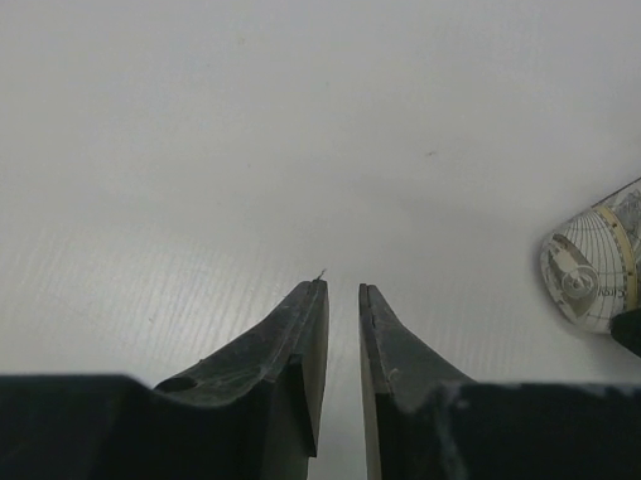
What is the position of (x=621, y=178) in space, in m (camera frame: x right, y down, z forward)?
(0.180, -0.037, 0.281)

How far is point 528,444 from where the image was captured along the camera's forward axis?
0.098 ft

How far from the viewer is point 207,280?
0.778 feet

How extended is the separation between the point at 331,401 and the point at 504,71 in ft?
0.71

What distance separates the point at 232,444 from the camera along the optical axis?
51mm

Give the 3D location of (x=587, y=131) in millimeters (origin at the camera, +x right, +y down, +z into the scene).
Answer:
(163, -66, 288)

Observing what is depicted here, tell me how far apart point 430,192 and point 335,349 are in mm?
98

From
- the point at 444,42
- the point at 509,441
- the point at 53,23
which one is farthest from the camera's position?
the point at 444,42

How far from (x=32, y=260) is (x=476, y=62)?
261 millimetres

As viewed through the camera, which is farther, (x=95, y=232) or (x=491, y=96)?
(x=491, y=96)

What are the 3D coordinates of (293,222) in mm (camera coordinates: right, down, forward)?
(-13, -9, 250)

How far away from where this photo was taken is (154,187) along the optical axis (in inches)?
9.73

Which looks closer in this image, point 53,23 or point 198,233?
point 198,233

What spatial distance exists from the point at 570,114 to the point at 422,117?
9.7cm

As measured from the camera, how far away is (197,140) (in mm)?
257

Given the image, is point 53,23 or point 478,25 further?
point 478,25

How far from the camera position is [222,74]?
0.27m

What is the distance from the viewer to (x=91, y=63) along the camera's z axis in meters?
0.26

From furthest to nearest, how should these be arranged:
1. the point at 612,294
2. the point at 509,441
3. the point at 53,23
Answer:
1. the point at 53,23
2. the point at 612,294
3. the point at 509,441

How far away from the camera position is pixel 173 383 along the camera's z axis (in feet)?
0.25

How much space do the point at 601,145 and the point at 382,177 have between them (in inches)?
5.54

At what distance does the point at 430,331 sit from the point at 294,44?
0.575 ft

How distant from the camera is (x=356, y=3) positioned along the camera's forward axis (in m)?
0.29
